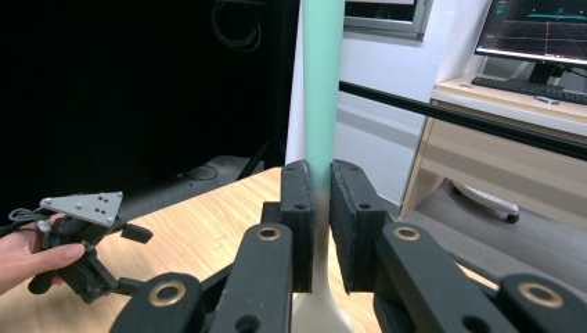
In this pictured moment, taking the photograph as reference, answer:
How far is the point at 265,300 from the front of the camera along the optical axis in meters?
0.051

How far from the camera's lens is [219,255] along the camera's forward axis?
0.512 m

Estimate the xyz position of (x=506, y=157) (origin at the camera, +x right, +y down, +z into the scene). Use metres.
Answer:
(0.905, -0.037, 1.269)

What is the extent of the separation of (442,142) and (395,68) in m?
0.421

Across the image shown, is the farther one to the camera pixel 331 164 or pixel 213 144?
pixel 213 144

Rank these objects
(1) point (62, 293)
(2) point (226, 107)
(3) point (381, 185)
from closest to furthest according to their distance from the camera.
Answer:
(1) point (62, 293) → (3) point (381, 185) → (2) point (226, 107)

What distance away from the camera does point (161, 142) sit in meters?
1.633

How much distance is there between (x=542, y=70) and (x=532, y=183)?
2.034 feet

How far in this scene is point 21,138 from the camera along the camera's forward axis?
117.3cm

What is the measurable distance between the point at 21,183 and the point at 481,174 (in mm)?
1979

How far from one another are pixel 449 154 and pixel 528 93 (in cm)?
40.0

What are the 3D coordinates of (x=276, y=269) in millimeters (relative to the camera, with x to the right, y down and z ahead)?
(-3, 20, 58)

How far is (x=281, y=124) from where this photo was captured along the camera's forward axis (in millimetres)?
1735

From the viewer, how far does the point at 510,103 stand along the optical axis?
117.8 centimetres

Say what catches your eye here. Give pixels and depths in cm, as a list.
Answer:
- teal-handled utensil (321, 83): 8.5 cm

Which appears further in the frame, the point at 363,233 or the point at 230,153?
the point at 230,153

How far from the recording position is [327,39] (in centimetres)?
7.9

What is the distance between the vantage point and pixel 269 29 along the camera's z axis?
66.32 inches
